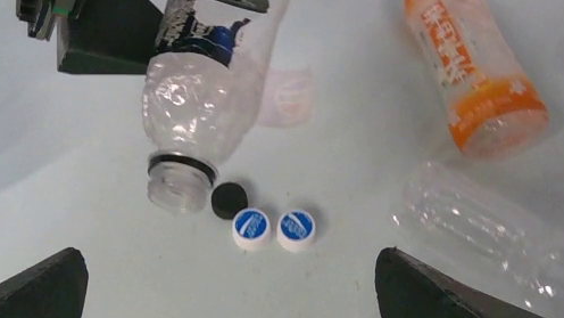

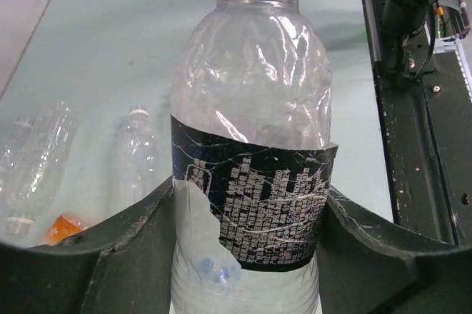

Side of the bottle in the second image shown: left.
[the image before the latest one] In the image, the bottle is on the right.
